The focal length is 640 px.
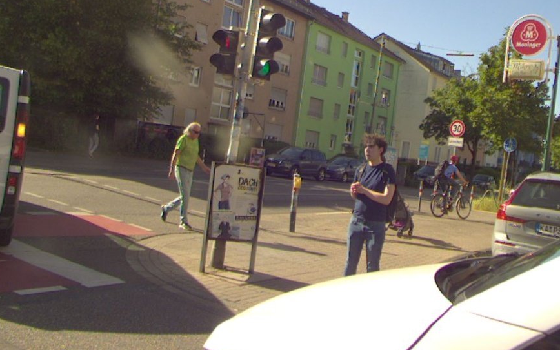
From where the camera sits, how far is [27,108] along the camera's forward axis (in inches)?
262

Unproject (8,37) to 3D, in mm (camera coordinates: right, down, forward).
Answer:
(-10701, -5161, 25116)

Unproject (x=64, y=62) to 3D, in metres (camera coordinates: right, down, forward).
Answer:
(-8.02, -4.01, 23.70)

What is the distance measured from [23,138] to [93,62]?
83.8 ft

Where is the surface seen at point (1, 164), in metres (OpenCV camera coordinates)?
(-2.82, -0.11, 6.53)

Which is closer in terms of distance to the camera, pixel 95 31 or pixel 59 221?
pixel 59 221

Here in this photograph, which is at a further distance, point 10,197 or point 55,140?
point 55,140

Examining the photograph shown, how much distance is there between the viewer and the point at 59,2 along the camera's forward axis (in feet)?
82.3

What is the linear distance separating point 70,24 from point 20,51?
91.7 inches

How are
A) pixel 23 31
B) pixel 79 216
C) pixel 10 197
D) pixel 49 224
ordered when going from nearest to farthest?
pixel 10 197 < pixel 49 224 < pixel 79 216 < pixel 23 31

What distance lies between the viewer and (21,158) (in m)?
6.71

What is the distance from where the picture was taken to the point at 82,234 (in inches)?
356

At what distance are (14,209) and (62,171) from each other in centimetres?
1284

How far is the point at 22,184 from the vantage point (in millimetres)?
6695

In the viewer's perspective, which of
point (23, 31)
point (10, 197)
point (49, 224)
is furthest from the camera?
point (23, 31)

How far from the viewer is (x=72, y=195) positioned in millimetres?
12865

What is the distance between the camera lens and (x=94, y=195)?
43.9ft

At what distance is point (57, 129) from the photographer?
1013 inches

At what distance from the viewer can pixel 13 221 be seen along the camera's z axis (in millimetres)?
6596

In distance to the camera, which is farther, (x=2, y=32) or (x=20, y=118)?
(x=2, y=32)

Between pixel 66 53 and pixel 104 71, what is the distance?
182cm

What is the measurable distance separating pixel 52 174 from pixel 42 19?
10640mm

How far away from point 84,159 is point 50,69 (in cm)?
358
